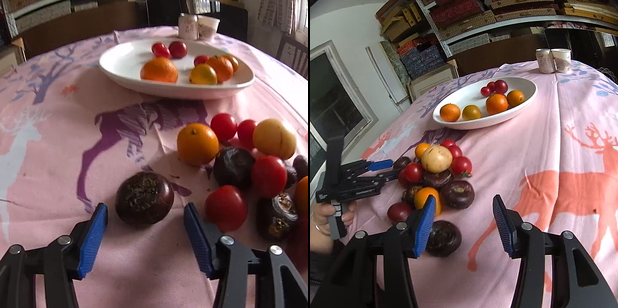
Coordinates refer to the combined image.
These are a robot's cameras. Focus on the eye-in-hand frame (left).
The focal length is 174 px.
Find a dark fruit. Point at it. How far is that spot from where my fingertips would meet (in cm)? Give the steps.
Where the fingertips would meet: at (144, 209), depth: about 13.1 cm
Dark fruit: at (144, 202), depth: about 11.0 cm
Forward = object depth - fingertip depth = 11.0 - 13.1 = -2.1 cm
Right of the fingertips: about 0.0 cm
Down from the fingertips: about -1.0 cm
Straight-line distance = sqrt(forward^2 + right^2 + down^2) = sqrt((-2.1)^2 + 0.0^2 + (-1.0)^2) = 2.3 cm
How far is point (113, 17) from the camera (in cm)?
84.4
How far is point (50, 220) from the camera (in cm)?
12.4
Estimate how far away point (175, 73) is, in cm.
18.4
